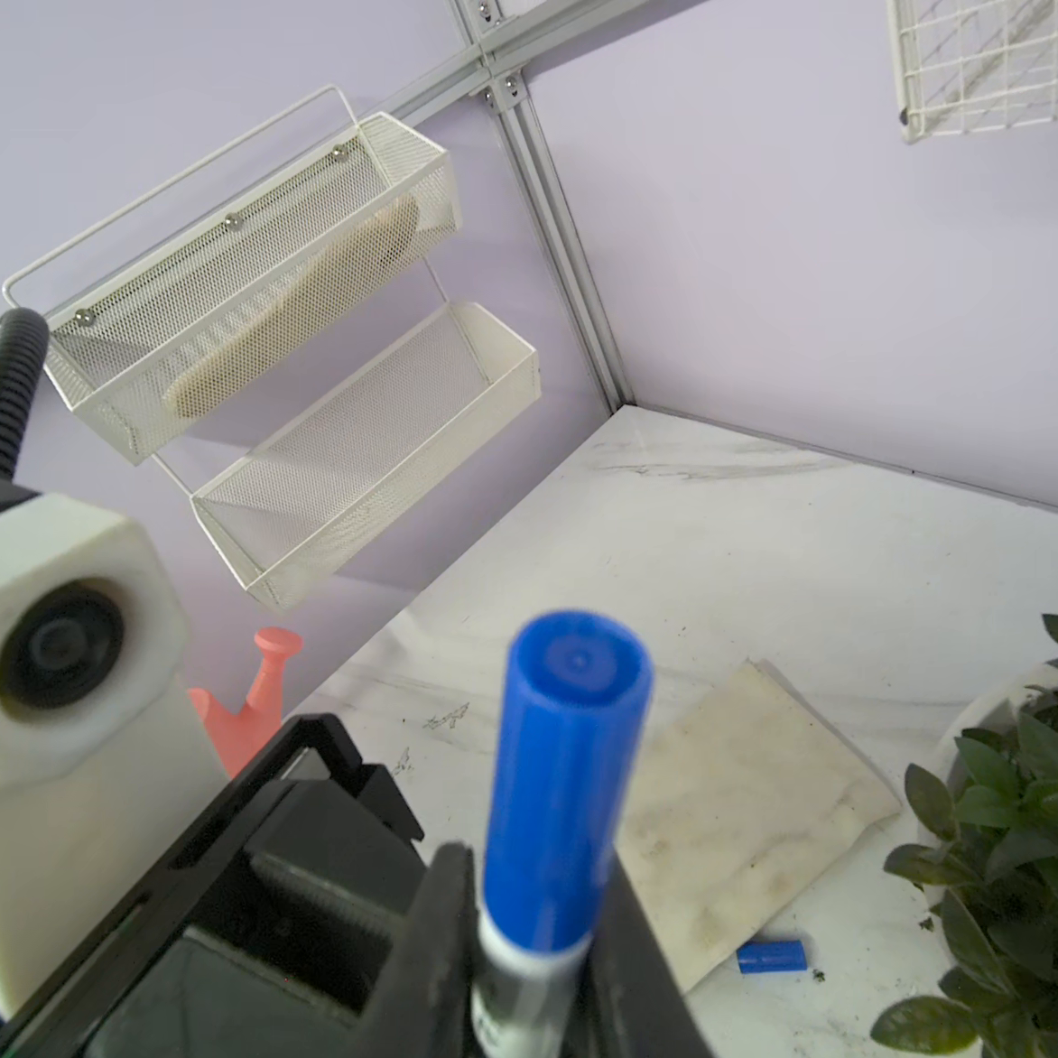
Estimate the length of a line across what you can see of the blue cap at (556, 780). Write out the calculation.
Physical span ≈ 1.1 cm
Edges: (495, 773), (624, 789)
Span in the image = sqrt((624 - 495)^2 + (789 - 773)^2) = 130 px
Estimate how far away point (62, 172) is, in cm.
46.4
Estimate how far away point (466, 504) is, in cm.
75.4
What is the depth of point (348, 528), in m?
0.52
